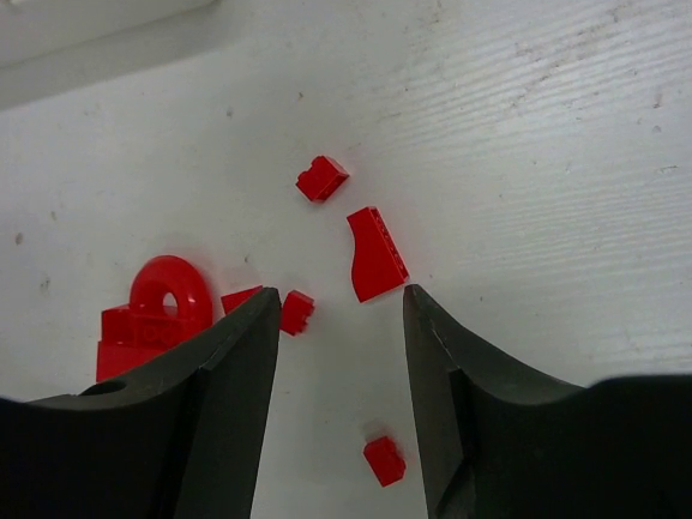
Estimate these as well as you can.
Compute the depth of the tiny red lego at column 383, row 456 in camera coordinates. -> ~19.1 centimeters
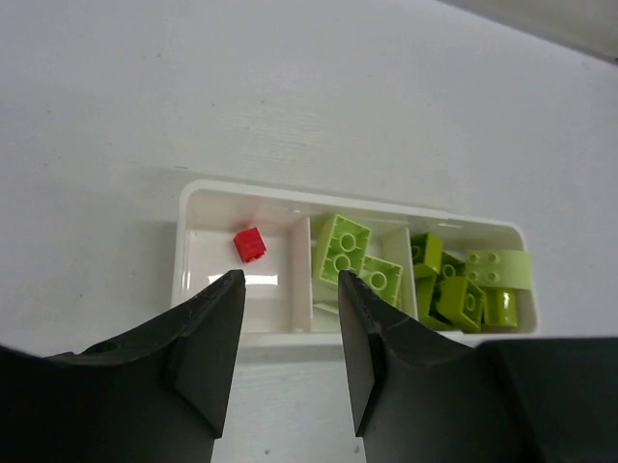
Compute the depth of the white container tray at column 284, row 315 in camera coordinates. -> ~28.6 centimeters
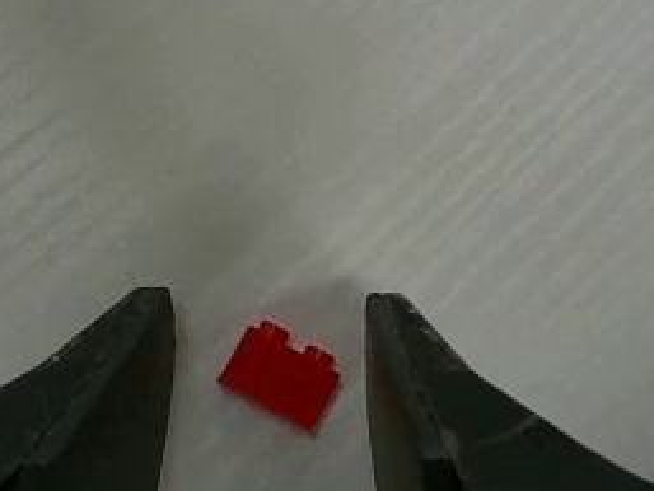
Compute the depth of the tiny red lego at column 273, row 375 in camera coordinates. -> ~15.1 centimeters
